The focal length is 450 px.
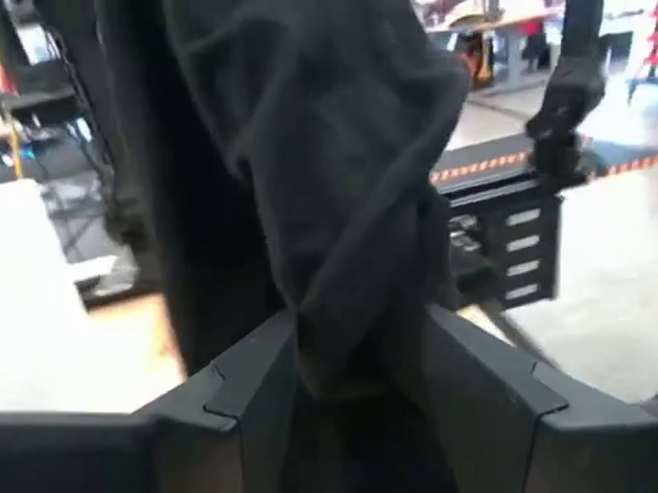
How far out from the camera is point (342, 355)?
0.374 feet

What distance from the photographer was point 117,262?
0.60 m

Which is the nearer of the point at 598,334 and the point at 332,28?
the point at 332,28

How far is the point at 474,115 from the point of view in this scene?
3.51 m

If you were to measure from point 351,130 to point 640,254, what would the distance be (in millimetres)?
1867

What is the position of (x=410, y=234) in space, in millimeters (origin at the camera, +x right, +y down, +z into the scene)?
(21, -3, 114)

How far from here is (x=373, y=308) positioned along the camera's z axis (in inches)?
4.49

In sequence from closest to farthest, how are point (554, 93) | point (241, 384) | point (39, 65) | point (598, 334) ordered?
1. point (241, 384)
2. point (554, 93)
3. point (39, 65)
4. point (598, 334)

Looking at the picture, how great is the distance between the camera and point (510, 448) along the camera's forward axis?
6.5cm

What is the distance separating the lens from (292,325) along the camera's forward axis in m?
0.09

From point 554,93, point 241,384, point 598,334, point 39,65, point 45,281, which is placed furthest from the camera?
point 598,334

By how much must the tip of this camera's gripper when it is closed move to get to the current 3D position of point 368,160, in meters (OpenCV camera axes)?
(0.002, -0.043, 0.008)

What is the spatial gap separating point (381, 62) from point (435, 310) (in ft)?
0.23

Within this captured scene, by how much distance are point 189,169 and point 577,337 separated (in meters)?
1.43

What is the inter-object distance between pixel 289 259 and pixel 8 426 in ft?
0.28

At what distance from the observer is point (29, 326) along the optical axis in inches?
13.04

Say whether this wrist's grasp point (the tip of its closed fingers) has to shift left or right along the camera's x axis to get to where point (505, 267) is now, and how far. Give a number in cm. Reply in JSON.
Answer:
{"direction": "right", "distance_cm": 25.8}

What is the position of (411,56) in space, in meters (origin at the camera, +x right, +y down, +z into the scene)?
(0.023, -0.053, 0.123)

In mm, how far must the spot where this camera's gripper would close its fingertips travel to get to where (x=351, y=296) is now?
9

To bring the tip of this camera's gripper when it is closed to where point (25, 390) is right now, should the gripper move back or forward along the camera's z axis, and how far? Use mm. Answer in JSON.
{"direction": "forward", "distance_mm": 202}

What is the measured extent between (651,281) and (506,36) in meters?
2.96

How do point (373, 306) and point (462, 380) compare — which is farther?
point (373, 306)

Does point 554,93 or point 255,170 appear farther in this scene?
point 554,93

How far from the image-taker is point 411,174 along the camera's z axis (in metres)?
0.12

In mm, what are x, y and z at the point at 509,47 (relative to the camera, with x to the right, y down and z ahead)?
(1518, -1681, 3752)

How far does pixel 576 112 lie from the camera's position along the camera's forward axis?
0.58m

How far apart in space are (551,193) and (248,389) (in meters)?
0.67
